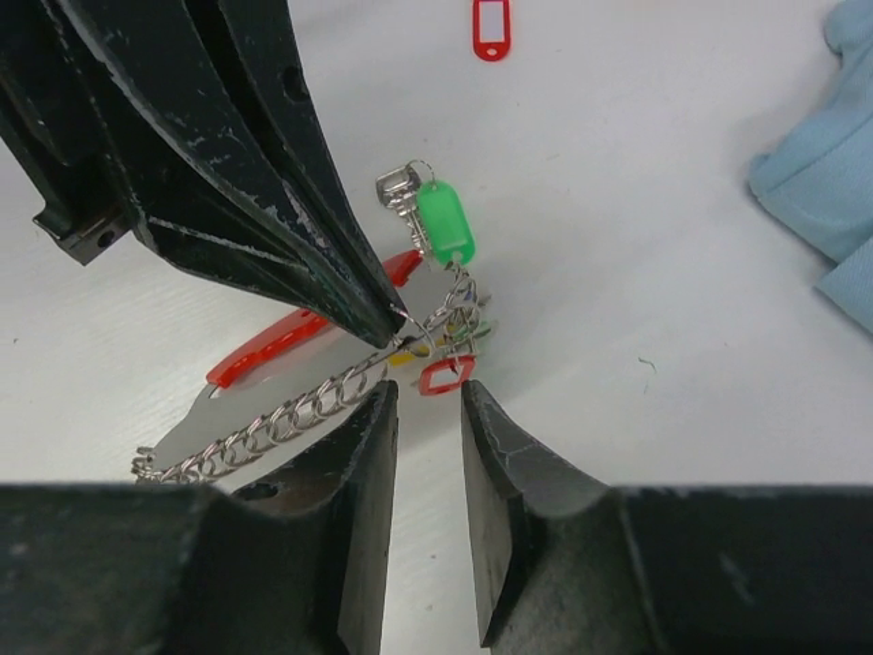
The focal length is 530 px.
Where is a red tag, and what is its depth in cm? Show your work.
Location: (493, 26)
Endpoints: (474, 31), (510, 31)
Size in pixels = 510 - 474 = 36 px
Real size: about 2.2 cm
Depth = focal length * real size / size in pixels = 530 * 2.2 / 36 = 32.4 cm
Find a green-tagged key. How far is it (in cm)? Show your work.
Location: (444, 219)
Endpoints: (426, 230), (464, 216)
Size in pixels = sqrt((464 - 426)^2 + (230 - 216)^2) = 40 px
Real size: about 2.1 cm
Depth = focal length * real size / size in pixels = 530 * 2.1 / 40 = 27.8 cm
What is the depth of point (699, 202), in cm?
28.2
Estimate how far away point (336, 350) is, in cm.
21.1
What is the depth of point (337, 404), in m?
0.182
